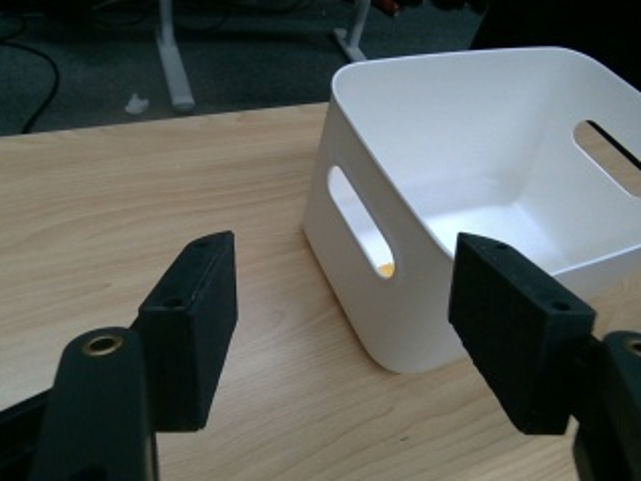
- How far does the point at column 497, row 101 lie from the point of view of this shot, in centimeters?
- 39.3 centimeters
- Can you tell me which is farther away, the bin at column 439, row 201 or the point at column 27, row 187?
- the bin at column 439, row 201
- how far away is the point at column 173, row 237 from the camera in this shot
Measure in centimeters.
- 35.3 centimeters
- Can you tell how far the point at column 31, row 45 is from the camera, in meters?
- 1.427 meters
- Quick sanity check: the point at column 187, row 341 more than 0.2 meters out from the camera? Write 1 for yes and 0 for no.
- 0
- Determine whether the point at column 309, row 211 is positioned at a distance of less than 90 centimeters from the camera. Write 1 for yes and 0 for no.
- 1
